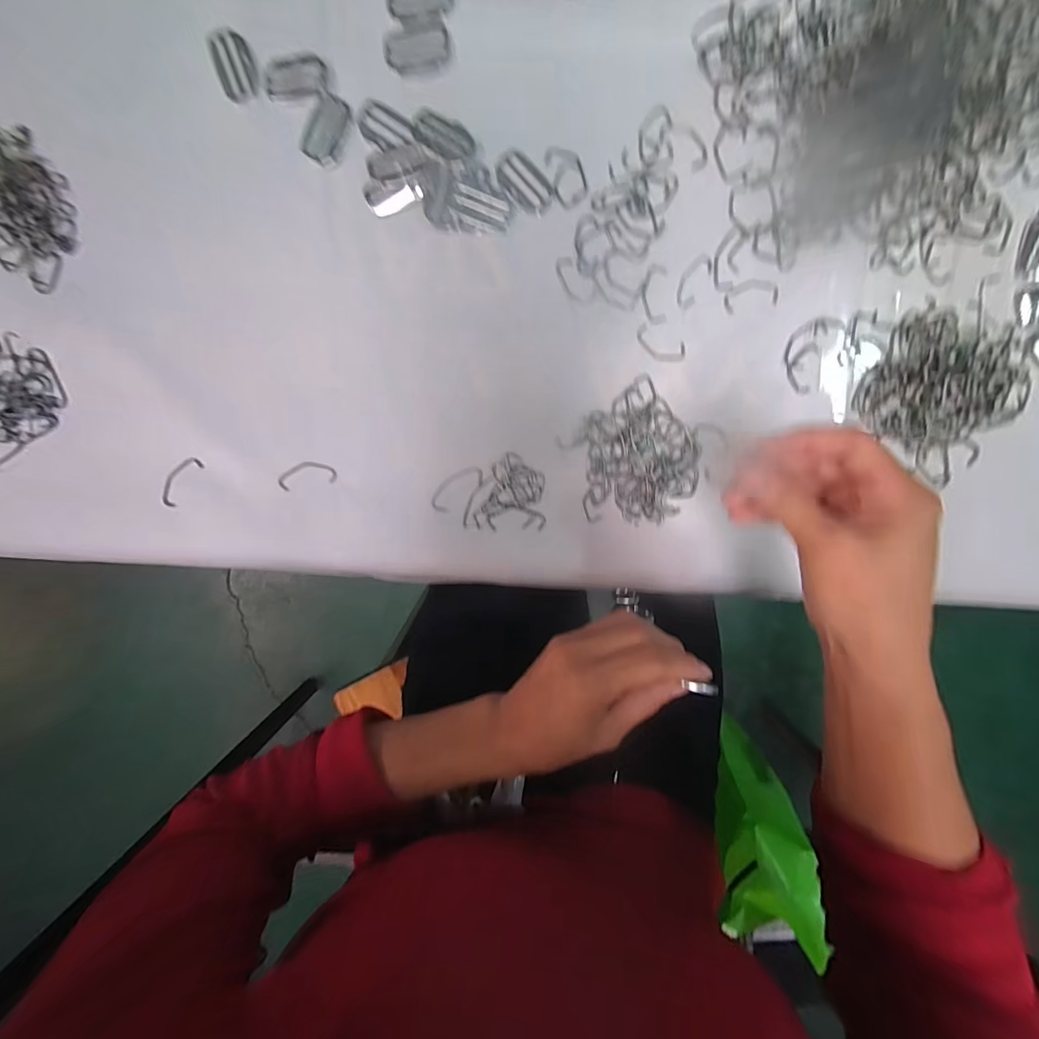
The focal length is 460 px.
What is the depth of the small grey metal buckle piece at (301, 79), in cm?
32.3
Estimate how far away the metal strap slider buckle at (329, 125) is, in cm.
32.5
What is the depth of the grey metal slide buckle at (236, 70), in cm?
32.3
